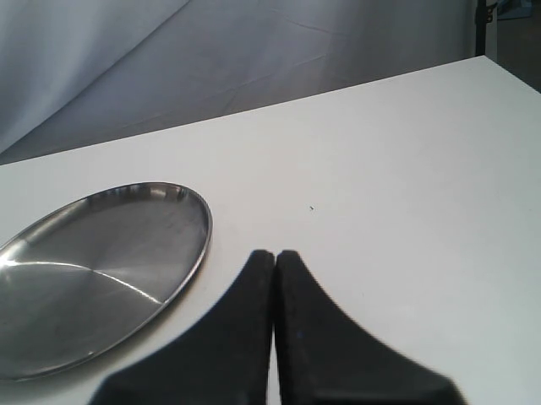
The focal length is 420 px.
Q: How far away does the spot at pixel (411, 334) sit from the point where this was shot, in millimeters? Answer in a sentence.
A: The camera is separated from the spot at pixel (411, 334) by 280 mm.
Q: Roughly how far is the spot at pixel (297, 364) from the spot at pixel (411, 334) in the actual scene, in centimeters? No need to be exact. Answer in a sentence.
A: The Euclidean distance from the spot at pixel (297, 364) to the spot at pixel (411, 334) measures 25 cm.
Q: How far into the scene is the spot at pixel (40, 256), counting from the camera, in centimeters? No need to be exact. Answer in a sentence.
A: The spot at pixel (40, 256) appears at a camera distance of 44 cm.
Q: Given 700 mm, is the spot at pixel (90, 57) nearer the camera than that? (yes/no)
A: No
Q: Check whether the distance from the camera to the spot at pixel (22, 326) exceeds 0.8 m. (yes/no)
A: No
